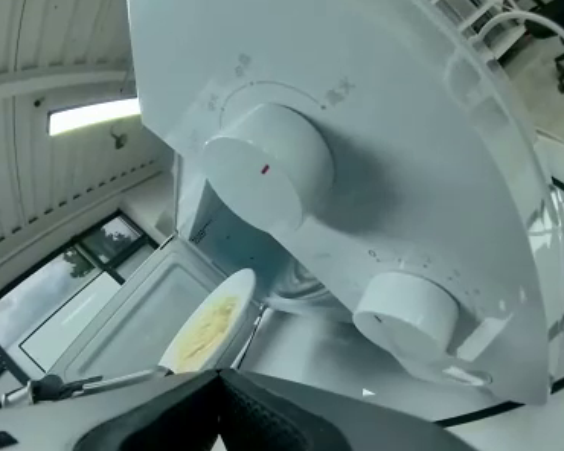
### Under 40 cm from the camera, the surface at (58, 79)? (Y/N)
N

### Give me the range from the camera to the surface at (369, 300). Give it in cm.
8.4 cm

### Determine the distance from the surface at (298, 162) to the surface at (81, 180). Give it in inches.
134.2 in

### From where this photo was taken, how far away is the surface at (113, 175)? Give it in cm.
288.4 cm

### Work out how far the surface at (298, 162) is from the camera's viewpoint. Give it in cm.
5.6 cm

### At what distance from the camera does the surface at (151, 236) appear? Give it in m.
3.174 m

